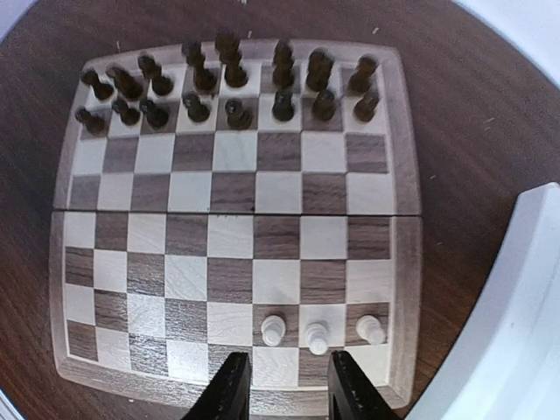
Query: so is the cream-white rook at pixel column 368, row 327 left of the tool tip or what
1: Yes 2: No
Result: 2
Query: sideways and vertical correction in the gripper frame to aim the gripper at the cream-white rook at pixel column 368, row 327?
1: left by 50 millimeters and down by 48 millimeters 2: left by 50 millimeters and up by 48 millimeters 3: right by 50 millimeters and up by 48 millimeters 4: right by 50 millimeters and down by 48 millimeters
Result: 4
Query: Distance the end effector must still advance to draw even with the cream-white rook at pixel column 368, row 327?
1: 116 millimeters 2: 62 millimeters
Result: 2
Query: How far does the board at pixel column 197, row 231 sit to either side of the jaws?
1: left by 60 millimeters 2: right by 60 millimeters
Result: 1
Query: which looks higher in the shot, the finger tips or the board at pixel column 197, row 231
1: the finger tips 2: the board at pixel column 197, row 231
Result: 2
